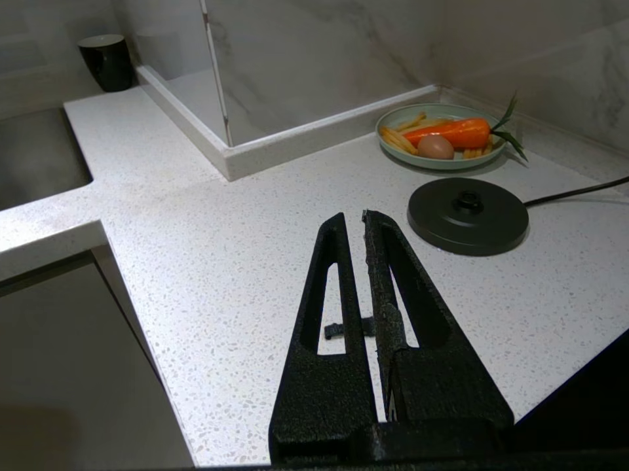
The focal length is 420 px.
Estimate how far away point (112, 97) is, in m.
0.88
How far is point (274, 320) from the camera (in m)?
0.41
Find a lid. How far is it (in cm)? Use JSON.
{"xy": [468, 214], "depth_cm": 49.6}
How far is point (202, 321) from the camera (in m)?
0.41
